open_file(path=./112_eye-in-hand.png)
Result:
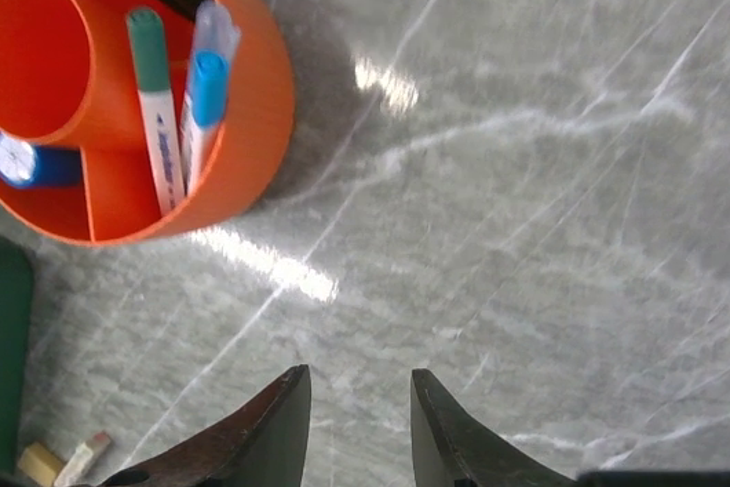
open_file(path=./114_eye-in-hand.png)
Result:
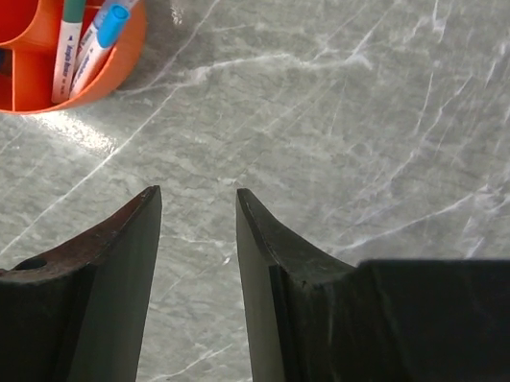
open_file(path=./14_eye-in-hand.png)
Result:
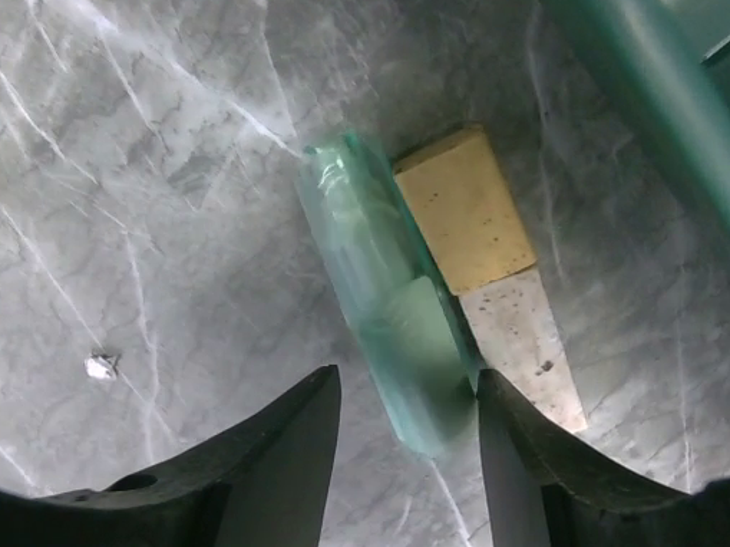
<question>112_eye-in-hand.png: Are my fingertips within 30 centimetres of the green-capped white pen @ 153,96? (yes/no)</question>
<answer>yes</answer>
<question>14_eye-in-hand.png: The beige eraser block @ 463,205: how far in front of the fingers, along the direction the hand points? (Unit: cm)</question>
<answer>1.6 centimetres</answer>
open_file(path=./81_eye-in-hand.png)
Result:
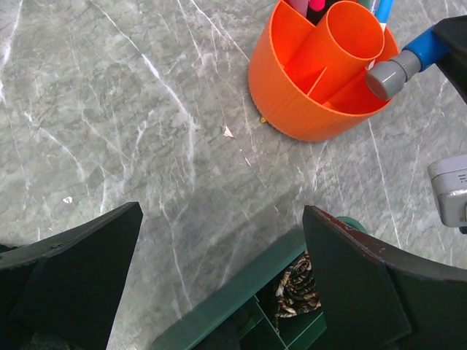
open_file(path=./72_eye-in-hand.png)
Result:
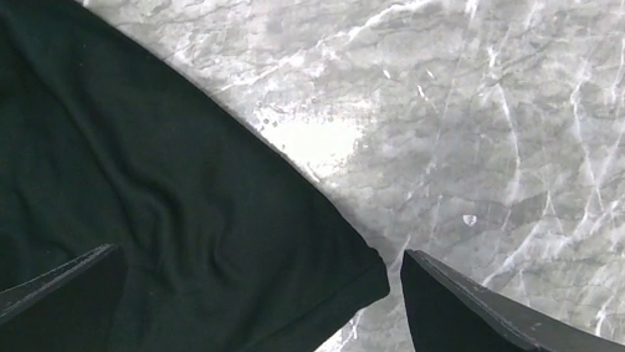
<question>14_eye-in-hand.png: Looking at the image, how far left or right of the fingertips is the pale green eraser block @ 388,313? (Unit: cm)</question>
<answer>left: 0.3 centimetres</answer>
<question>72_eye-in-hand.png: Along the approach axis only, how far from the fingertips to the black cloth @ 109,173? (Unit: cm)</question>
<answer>10.0 centimetres</answer>
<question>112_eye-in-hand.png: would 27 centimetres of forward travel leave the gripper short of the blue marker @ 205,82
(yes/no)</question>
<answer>no</answer>
